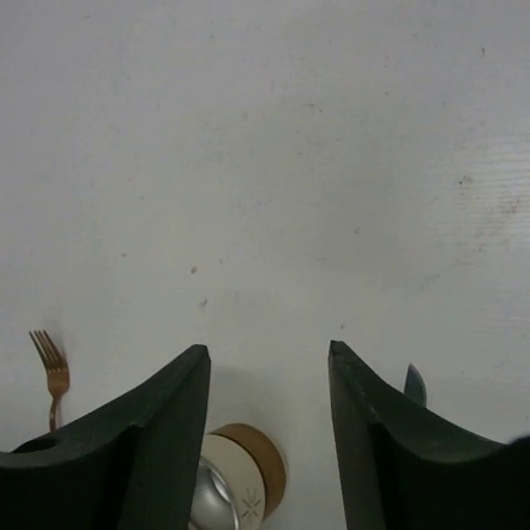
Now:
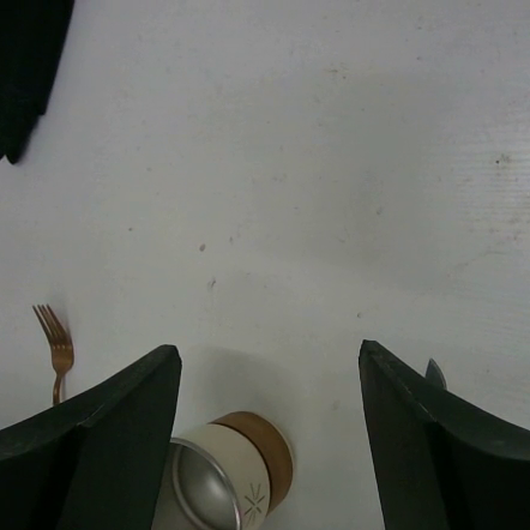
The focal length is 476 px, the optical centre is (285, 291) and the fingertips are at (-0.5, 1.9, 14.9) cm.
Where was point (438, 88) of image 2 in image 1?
[404, 119]
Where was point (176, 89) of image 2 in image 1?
[166, 124]
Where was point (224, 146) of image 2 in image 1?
[212, 175]
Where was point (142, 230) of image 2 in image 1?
[135, 256]
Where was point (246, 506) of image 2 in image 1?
[243, 509]
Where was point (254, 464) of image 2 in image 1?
[250, 471]
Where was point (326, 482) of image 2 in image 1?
[317, 488]
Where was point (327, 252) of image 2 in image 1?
[311, 269]
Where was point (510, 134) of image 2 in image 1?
[470, 158]
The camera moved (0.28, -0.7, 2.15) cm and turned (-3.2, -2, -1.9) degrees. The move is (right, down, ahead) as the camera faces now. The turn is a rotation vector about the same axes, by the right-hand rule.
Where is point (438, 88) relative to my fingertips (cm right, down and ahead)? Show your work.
In image 1: (404, 119)
Lens distortion: small
Corrected for the turn = (404, 119) rotated by (3.2, 2, 1.9) degrees = (431, 91)
Shift in x = 431 - 438 = -7 px, too small to triangulate
Depth by eye ≈ 26.6 cm
Right of the camera ≈ 8.6 cm
Down from the camera ≈ -11.5 cm
Offset = (right, down, depth) - fingertips = (8.6, -11.5, 26.6) - (-0.5, 1.9, 14.9) = (9.1, -13.4, 11.7) cm
If I closed now, would that point be between the fingertips? no
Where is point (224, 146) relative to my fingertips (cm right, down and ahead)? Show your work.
In image 1: (212, 175)
Lens distortion: small
Corrected for the turn = (212, 175) rotated by (3.2, 2, 1.9) degrees = (232, 145)
Shift in x = 232 - 224 = 8 px, too small to triangulate
Depth by eye ≈ 32.8 cm
Right of the camera = (x - centre x) · depth / focal length = (224 - 285) · 32.8 / 476 = -4.2 cm
Down from the camera = (y - centre y) · depth / focal length = (146 - 291) · 32.8 / 476 = -10.0 cm
Offset = (right, down, depth) - fingertips = (-4.2, -10.0, 32.8) - (-0.5, 1.9, 14.9) = (-3.7, -11.9, 17.9) cm
If I closed now, would that point be between the fingertips? no
